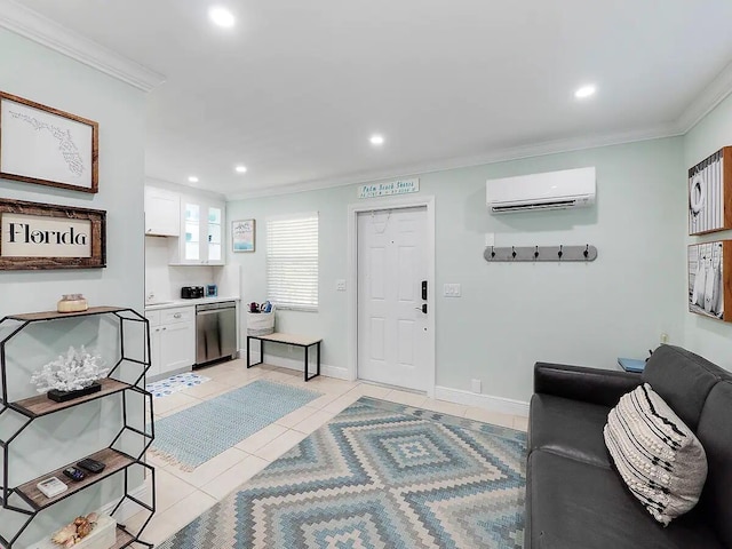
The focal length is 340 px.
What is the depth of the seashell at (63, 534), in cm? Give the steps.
Edges: (52, 537), (75, 536)
Actual size ≈ 10.5 cm
Size in the image = √((75 - 52)² + (537 - 536)²) = 23 px
Distance = focal length · actual size / size in the image = 340 · 10.5 / 23 = 155.2 cm
